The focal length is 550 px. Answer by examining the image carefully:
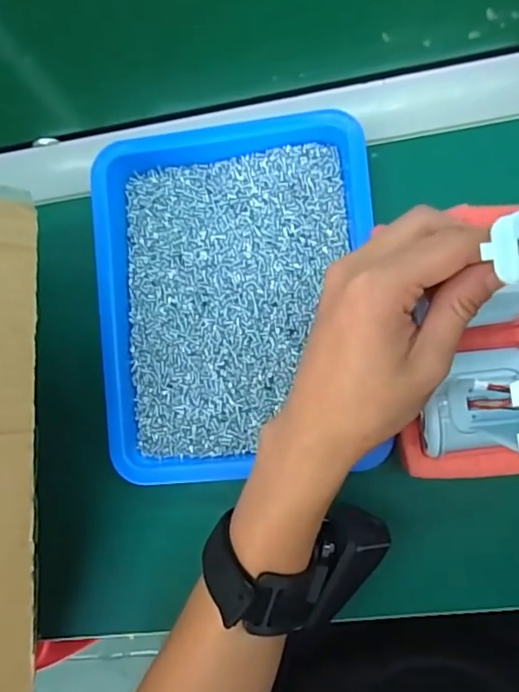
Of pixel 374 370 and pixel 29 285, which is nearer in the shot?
pixel 374 370

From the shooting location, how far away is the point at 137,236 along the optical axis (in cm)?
36.6

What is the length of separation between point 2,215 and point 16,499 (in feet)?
0.452

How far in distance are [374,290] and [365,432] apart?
61 millimetres

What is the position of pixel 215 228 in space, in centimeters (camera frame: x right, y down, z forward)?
(-2.9, -7.7, 35.9)

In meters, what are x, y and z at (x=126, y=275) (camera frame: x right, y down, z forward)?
(-0.088, -0.047, 0.363)

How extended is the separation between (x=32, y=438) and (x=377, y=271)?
7.29 inches

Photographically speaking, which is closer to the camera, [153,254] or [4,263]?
[4,263]

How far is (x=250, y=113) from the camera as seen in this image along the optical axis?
0.360 meters

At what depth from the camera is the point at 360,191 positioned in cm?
33.0

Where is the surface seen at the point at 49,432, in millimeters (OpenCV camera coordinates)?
(-136, 56, 355)

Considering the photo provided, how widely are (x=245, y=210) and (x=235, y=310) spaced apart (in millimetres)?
66

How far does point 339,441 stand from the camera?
9.28 inches

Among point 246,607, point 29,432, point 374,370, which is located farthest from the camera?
point 29,432

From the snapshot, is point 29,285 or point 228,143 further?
point 228,143

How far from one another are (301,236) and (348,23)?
5.91 inches

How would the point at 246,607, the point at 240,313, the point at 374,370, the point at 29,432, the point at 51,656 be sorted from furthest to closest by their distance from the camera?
the point at 51,656, the point at 240,313, the point at 29,432, the point at 246,607, the point at 374,370

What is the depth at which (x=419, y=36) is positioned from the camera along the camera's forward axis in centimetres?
35.9

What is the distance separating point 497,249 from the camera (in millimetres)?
212

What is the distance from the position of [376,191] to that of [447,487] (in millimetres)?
195

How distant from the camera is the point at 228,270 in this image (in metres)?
0.355

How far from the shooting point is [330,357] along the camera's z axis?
0.231m

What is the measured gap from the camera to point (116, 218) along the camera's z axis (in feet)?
1.178
